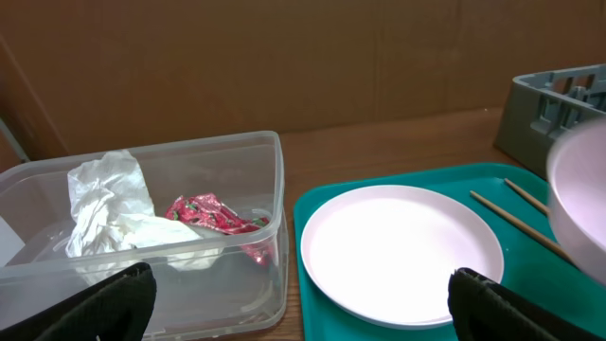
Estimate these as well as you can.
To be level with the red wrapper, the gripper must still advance 226 millimeters.
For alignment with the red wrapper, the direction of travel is left.
